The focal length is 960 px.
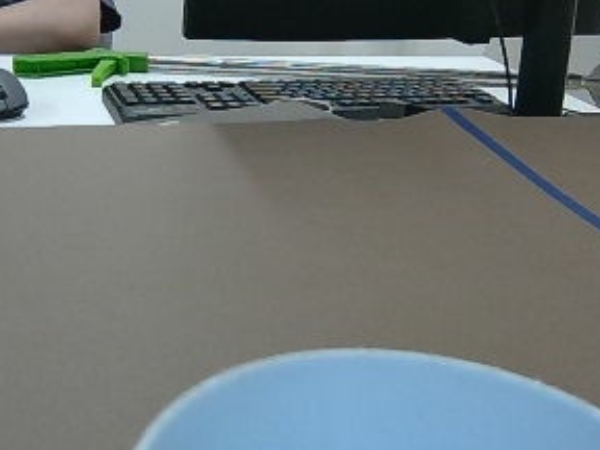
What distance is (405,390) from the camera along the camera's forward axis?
17.5 cm

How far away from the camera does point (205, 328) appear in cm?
36.8

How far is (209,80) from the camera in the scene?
1121mm

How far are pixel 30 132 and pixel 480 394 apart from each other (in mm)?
466

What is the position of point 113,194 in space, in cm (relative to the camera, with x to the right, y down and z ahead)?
(-9.6, -1.6, 49.6)

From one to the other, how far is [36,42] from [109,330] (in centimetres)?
101.4

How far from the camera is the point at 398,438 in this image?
176 millimetres

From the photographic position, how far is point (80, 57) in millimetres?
1125

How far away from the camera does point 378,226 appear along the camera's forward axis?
0.476m

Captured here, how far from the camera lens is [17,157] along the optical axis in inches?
21.43

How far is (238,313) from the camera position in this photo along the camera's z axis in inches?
15.00

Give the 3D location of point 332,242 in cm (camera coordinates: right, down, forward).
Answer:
(1.5, 0.8, 45.5)

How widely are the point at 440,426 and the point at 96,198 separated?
1.123ft

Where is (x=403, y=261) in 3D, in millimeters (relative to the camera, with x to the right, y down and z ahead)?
(47, 16, 439)

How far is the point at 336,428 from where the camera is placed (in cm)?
17.4

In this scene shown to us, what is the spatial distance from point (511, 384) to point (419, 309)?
22.4cm

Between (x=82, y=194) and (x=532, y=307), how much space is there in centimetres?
23.3

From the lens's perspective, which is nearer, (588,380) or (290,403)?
(290,403)

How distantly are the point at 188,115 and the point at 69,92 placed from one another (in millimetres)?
194
